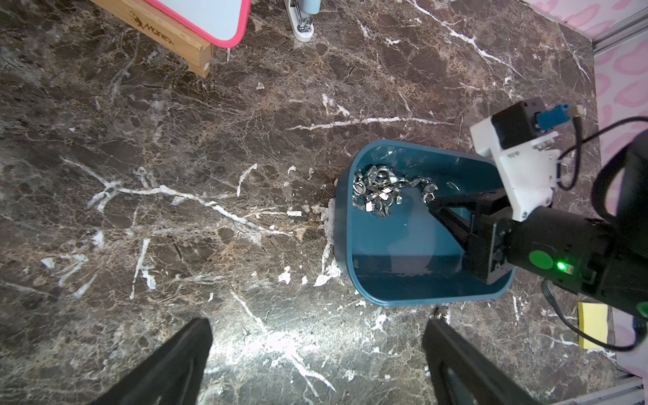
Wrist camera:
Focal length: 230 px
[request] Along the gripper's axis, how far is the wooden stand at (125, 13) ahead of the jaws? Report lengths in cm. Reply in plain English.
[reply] About 17.8 centimetres.
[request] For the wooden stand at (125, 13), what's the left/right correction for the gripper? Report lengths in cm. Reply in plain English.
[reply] Approximately 16.3 centimetres to the left.
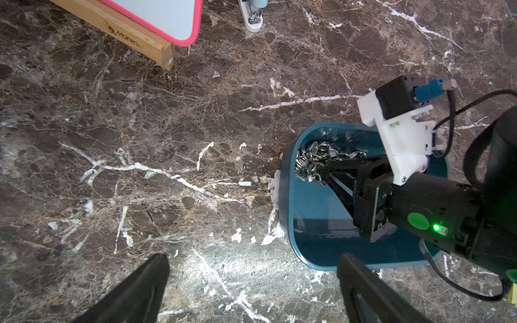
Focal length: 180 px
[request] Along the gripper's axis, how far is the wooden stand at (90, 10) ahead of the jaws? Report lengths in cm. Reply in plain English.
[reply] About 15.6 centimetres.
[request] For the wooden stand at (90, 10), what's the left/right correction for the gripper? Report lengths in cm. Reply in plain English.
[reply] Approximately 15.7 centimetres to the left.
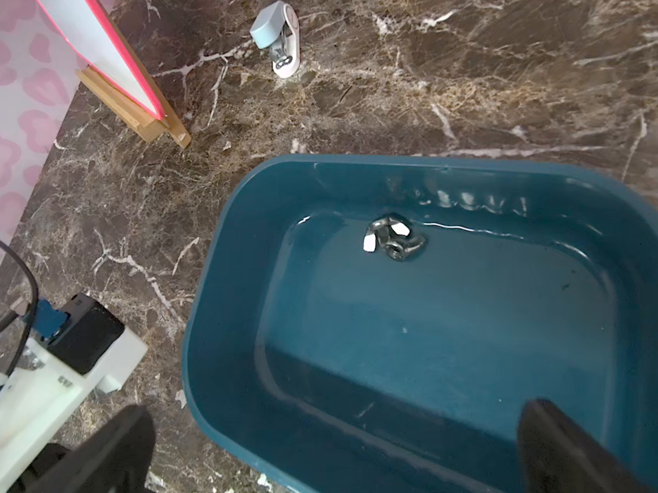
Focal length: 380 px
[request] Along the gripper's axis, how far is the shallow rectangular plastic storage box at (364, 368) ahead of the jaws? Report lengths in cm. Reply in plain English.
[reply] About 11.7 centimetres.
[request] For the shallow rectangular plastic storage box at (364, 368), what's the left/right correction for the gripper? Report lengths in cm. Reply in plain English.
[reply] Approximately 2.2 centimetres to the right.
